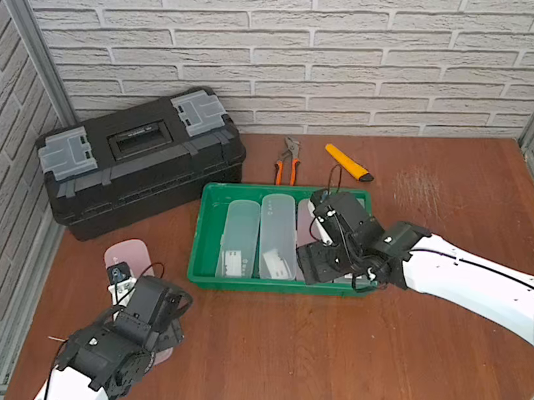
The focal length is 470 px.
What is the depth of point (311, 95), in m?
1.175
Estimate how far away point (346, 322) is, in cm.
91.9
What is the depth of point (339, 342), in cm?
89.7
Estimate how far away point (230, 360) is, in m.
0.875
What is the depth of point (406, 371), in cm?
86.6
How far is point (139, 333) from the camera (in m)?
0.596
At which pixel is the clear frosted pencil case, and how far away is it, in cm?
(236, 258), 98.4 cm
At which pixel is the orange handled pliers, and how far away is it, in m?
(293, 146), 1.205 m
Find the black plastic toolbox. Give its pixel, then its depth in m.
(97, 172), 0.928 m
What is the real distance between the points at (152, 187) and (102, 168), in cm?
10.9
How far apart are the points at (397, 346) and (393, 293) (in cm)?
10.8
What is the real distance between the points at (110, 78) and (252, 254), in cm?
55.4
